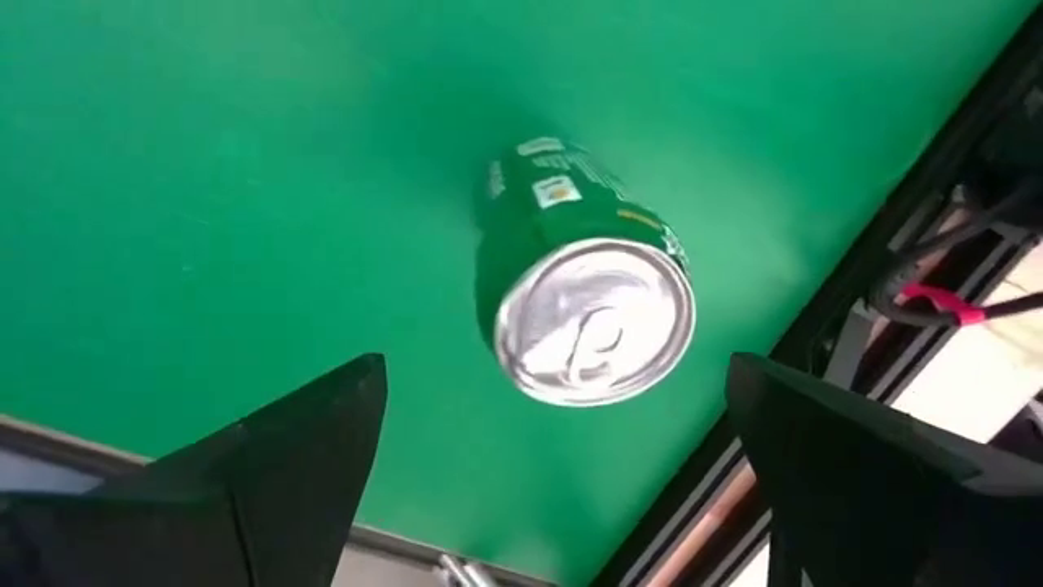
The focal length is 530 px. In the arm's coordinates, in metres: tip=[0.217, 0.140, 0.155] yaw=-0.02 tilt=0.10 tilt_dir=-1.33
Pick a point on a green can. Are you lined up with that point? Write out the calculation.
Green can: at (582, 292)
Going straight down, the gripper lands at: (554, 298)
Error right in the image ≈ 0.008 m
Error up in the image ≈ 0.002 m
Image right, in the arm's axes = (cos(yaw), sin(yaw)) = (cos(-0.02), sin(-0.02)) = (1.000, -0.020)
Image up, in the arm's axes = (-sin(yaw), cos(yaw)) = (0.020, 1.000)
Move = error right · image right + error up · image up = 0.008 · (1.000, -0.020) + 0.002 · (0.020, 1.000) = (0.008, 0.002) m
Target = tip + move = (0.217, 0.140) + (0.008, 0.002) = (0.225, 0.142) m
Length of the move = √(0.008² + 0.002²) = 0.008 m
Lined up (within 0.02 m)? 0.008 < 0.02, so yes
